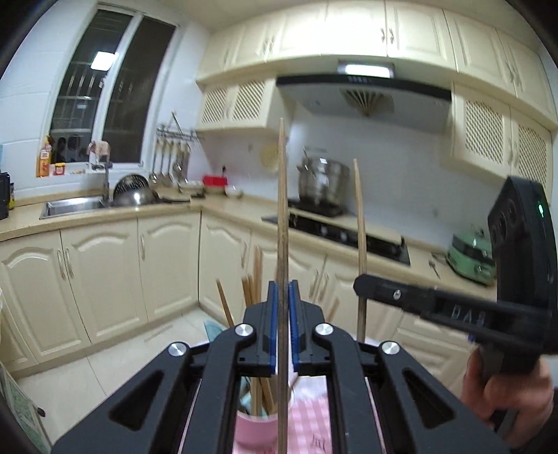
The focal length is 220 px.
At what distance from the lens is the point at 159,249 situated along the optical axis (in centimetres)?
106.8

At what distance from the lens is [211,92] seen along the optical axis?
4.792ft

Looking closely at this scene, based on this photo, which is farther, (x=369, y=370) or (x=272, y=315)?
(x=272, y=315)

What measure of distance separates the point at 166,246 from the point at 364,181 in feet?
4.212

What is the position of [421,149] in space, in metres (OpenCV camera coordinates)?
(0.883, -0.526, 1.064)

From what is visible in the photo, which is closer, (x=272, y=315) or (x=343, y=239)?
(x=272, y=315)

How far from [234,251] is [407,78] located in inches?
55.47

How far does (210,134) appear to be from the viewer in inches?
67.01

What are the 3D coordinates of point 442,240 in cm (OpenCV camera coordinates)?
(101.7, 4.0, 107.4)

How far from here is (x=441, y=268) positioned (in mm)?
817

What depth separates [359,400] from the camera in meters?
0.044

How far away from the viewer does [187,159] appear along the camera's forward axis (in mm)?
1643

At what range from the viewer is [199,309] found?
1.475 meters

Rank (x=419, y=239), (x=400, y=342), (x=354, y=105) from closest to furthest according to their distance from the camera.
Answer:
(x=400, y=342), (x=354, y=105), (x=419, y=239)

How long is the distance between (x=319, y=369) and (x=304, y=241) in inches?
34.21

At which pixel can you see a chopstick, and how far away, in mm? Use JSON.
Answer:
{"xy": [283, 217], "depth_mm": 137}

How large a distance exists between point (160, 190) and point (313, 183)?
1.157 meters

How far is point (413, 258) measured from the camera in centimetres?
90.4
